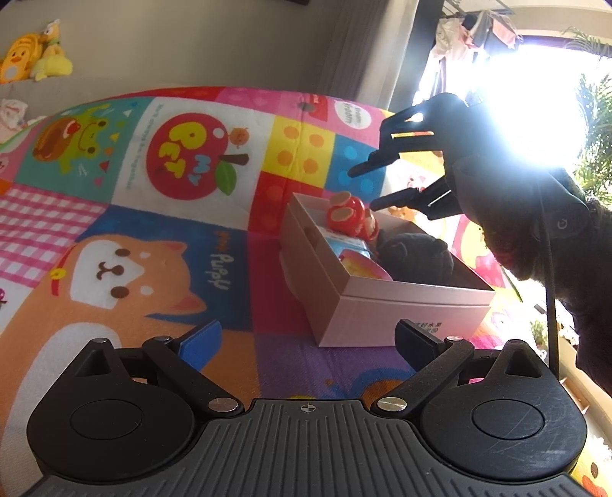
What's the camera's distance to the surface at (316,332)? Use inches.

9.0 in.

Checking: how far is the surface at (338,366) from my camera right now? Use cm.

20.9 cm.

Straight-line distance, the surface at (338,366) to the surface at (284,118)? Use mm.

360 mm.

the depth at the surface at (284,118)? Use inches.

16.0 in.

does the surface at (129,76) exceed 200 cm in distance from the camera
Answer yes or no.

No.

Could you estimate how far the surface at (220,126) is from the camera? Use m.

0.371 m.

